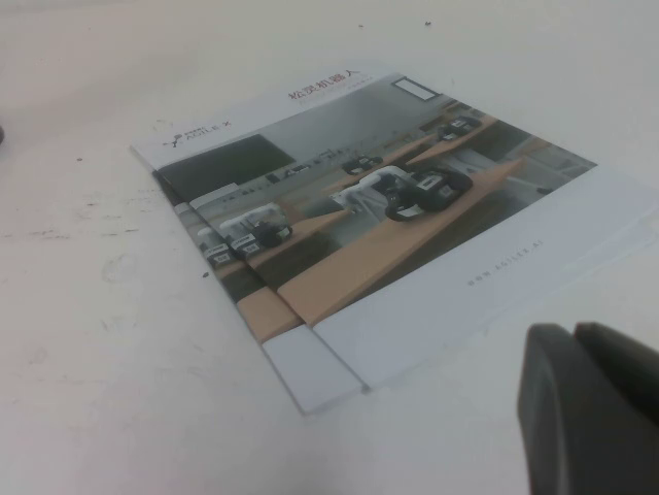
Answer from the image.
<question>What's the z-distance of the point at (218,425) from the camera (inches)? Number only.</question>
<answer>10.8</answer>
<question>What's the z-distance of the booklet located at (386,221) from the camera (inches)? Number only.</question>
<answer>14.7</answer>
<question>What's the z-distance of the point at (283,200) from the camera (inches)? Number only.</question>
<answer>15.8</answer>
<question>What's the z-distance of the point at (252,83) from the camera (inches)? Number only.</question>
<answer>21.5</answer>
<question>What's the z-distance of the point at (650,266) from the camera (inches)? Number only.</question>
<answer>12.7</answer>
